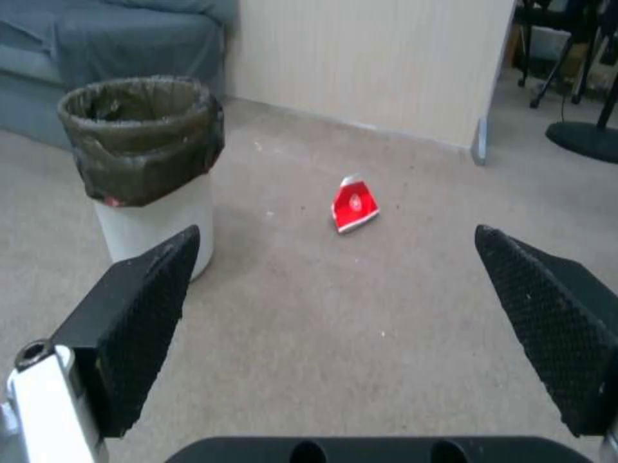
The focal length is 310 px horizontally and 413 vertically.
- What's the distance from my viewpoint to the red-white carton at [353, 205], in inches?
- The z-distance from the camera to the red-white carton at [353, 205] is 33.3 in.
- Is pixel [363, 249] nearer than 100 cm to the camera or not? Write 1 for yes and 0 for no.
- 1
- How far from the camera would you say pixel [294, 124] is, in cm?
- The depth of pixel [294, 124] is 138.9 cm.
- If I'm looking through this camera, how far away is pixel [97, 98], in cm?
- The camera is separated from pixel [97, 98] by 59.4 cm.
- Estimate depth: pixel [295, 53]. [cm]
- The distance from the camera to pixel [295, 53] is 151.3 cm.
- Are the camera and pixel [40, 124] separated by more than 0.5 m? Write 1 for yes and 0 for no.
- 1
